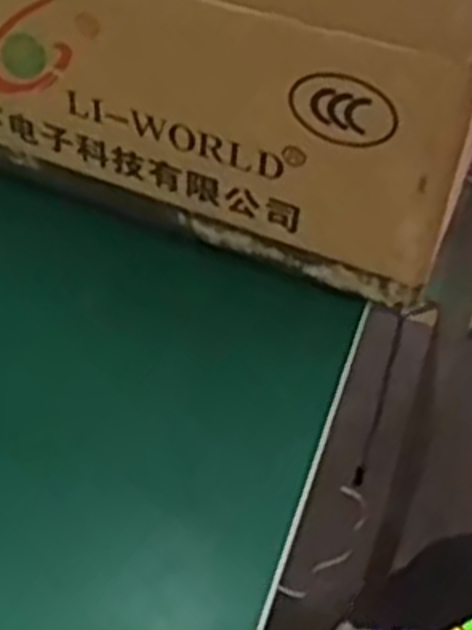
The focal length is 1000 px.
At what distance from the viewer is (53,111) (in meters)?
0.500

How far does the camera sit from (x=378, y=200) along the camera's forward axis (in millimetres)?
458

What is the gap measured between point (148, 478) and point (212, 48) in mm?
189

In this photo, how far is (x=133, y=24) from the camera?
439 millimetres

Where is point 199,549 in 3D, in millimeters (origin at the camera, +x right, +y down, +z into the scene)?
(-16, 96, 426)

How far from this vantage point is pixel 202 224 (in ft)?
1.694

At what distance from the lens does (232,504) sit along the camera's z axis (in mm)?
436

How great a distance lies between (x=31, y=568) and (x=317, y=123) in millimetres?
224

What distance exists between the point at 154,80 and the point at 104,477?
181 mm

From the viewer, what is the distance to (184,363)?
1.533 ft

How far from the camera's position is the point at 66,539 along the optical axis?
430 mm

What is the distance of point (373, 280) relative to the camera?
0.496 m

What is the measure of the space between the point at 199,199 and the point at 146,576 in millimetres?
186

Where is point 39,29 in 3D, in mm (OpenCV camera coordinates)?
(-93, -135, 461)

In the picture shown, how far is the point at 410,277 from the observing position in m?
0.487

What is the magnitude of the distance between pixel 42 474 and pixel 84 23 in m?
0.205

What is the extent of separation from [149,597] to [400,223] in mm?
196

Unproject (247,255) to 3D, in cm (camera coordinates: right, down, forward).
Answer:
(0.5, -3.1, 51.9)
